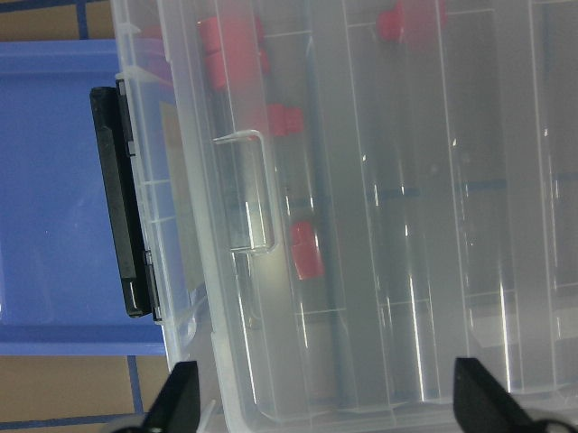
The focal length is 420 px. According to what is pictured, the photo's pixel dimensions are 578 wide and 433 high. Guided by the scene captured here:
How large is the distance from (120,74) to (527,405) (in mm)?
480

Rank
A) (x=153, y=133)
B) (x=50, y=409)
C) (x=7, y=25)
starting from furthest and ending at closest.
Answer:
(x=50, y=409) > (x=7, y=25) > (x=153, y=133)

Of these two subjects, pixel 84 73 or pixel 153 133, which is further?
pixel 84 73

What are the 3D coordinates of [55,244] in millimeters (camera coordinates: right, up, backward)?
(-266, -30, -472)

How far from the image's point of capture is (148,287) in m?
0.31

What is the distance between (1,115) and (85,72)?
0.11 m

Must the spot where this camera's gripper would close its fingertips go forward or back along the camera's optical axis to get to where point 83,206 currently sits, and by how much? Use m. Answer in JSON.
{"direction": "forward", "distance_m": 0.305}

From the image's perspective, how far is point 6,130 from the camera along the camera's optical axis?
45.8cm

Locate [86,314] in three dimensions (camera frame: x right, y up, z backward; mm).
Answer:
(-235, -110, -480)

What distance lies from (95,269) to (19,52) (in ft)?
0.80

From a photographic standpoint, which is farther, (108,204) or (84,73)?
(84,73)

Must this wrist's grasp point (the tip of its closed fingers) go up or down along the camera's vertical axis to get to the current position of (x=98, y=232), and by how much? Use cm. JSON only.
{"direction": "up", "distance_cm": 4.2}

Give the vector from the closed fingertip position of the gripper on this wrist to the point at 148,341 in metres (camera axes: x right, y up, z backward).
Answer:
(-0.172, -0.080, -0.307)

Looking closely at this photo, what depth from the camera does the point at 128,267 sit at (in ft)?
1.05

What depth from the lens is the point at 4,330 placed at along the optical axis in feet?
1.56

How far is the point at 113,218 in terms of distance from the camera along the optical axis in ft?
1.05

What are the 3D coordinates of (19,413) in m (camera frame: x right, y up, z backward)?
(-0.325, -0.234, -0.497)

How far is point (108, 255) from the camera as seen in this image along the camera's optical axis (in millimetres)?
471

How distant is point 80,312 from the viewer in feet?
1.57

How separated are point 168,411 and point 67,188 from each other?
1.378 feet

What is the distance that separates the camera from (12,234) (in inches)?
18.55

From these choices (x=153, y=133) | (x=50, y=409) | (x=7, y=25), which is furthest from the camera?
(x=50, y=409)

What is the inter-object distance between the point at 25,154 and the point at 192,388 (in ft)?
1.42

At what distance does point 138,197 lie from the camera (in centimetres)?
30.0

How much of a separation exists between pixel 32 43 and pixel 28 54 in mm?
12

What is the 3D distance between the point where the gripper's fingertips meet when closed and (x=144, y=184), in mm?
197

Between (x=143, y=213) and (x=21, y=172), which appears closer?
(x=143, y=213)
